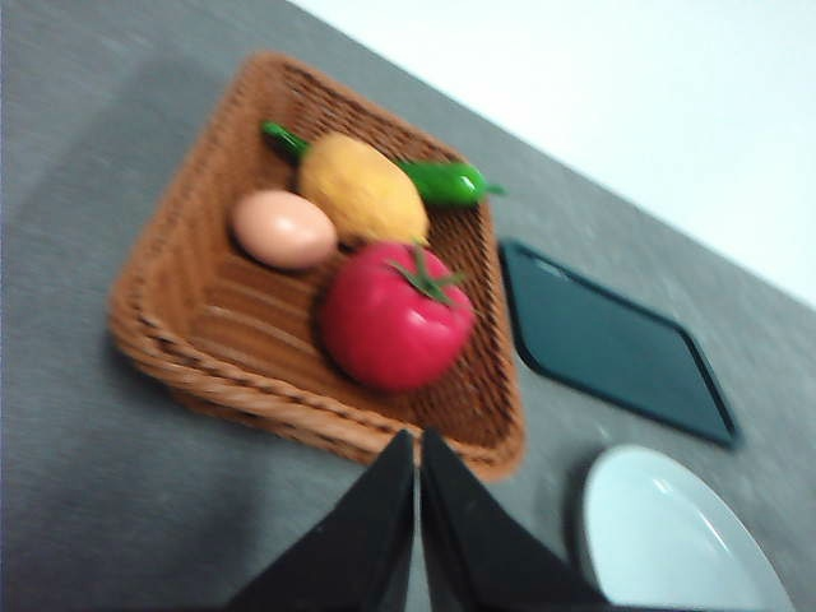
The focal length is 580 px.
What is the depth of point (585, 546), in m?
0.335
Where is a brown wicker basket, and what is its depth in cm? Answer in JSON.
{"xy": [179, 281], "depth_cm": 26.3}
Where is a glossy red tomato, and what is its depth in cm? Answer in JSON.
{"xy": [394, 319], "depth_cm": 27.6}
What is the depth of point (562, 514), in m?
0.363
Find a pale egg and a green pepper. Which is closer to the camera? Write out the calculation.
Pale egg: pixel (283, 227), depth ~ 31.9 cm
Green pepper: pixel (445, 181), depth ~ 41.6 cm
Compare the depths: 31.9 < 41.6
Answer: pale egg
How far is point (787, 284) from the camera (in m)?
0.991
